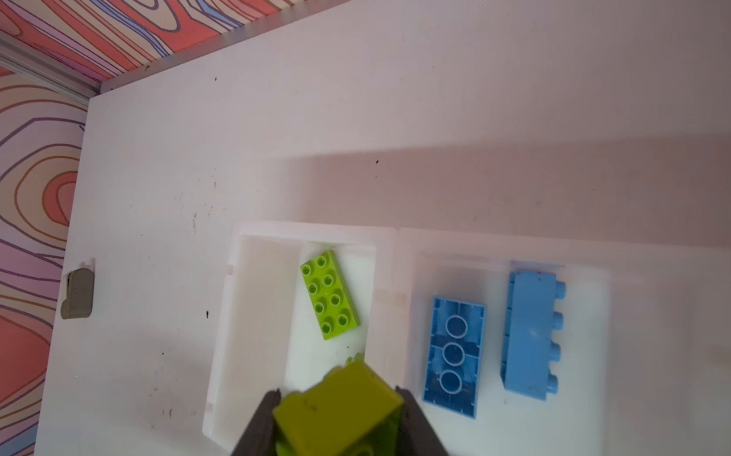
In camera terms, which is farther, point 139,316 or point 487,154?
point 139,316

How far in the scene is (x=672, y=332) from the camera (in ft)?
0.579

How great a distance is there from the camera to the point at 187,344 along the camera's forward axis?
0.306 metres

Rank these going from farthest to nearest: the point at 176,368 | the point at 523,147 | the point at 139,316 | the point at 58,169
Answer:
the point at 58,169 → the point at 139,316 → the point at 176,368 → the point at 523,147

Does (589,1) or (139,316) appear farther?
(139,316)

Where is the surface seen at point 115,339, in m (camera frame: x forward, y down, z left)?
(0.354, 0.139, 0.333)

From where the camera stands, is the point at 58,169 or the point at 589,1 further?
the point at 58,169

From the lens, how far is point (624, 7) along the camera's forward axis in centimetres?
21.6

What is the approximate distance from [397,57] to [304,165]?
0.121m

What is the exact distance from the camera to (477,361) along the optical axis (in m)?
0.185

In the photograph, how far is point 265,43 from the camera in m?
0.331

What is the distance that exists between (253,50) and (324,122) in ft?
0.467

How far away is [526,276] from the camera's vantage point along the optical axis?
0.176m

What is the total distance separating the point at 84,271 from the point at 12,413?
274 mm

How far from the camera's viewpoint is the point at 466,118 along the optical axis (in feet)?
0.786

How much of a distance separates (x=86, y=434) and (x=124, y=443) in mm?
89

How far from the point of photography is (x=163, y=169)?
0.368 m

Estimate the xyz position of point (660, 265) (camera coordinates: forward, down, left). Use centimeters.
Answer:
(12.4, 1.4, -10.8)

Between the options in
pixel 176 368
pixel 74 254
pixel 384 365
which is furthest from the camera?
pixel 74 254

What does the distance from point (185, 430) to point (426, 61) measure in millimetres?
412

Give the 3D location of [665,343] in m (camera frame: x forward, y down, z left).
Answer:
(0.176, 0.058, -0.158)

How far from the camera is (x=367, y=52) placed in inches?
11.07

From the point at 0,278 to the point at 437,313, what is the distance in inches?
25.37
